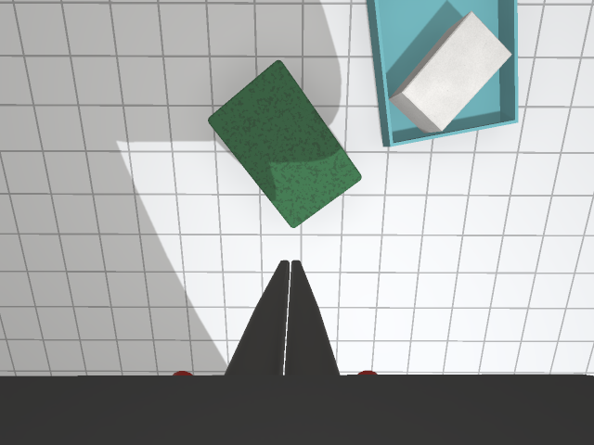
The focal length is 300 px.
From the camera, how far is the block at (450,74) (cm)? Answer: 18.8 centimeters.
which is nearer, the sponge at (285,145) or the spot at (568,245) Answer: The sponge at (285,145).
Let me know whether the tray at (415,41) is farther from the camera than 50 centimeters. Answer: No.
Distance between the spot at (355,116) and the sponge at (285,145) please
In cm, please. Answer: 6.5 centimeters.
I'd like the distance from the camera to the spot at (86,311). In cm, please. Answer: 26.6 centimeters.
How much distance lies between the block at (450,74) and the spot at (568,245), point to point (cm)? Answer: 18.4 centimeters.
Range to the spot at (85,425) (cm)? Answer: 4.0 centimeters.
